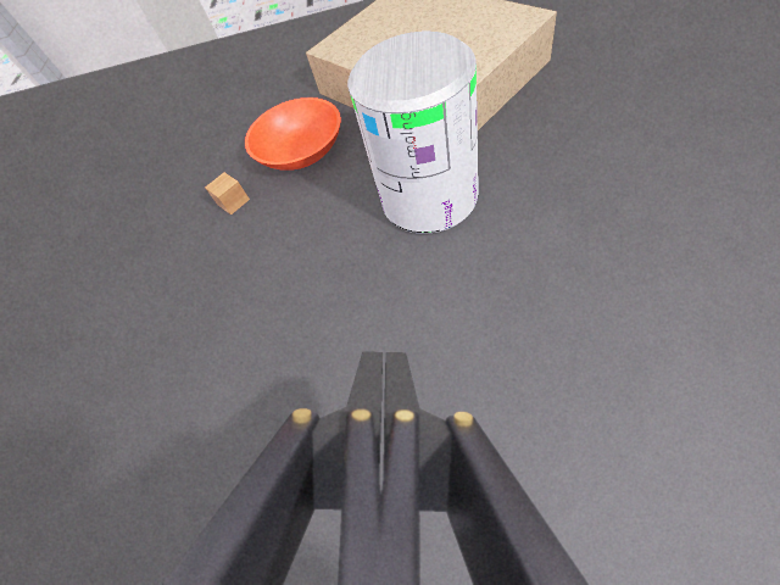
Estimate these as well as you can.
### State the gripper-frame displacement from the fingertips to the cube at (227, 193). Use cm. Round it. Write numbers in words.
Left: thirteen centimetres, then up: seven centimetres, then forward: twenty-one centimetres

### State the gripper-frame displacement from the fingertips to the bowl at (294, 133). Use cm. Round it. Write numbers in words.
Left: nine centimetres, then up: thirteen centimetres, then forward: twenty-seven centimetres

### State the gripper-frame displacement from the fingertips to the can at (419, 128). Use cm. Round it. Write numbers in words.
Right: two centimetres, then up: eleven centimetres, then forward: ten centimetres

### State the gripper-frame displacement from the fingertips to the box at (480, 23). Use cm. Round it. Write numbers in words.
Right: eight centimetres, then up: twenty-one centimetres, then forward: twenty-six centimetres

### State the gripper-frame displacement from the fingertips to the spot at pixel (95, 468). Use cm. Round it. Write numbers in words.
Left: eighteen centimetres, then down: ten centimetres, then forward: nine centimetres

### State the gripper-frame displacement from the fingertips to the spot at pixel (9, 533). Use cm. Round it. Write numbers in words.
Left: twenty-two centimetres, then down: thirteen centimetres, then forward: seven centimetres

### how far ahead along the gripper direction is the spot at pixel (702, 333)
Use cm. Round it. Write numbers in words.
Eight centimetres

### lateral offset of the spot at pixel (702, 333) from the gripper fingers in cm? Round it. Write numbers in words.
Right: eighteen centimetres

